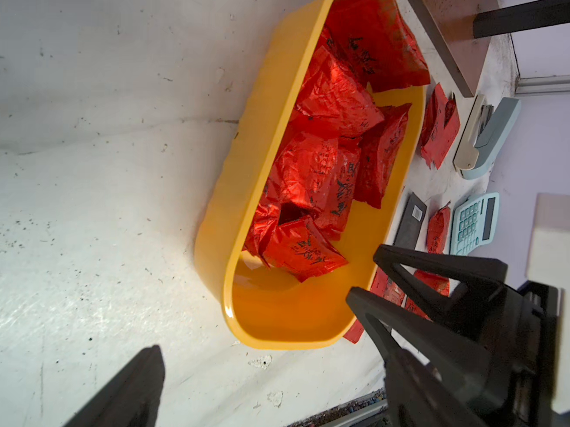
| the shallow yellow plastic storage box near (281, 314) forward separation from the gripper tips along the tool axis | 114 mm |
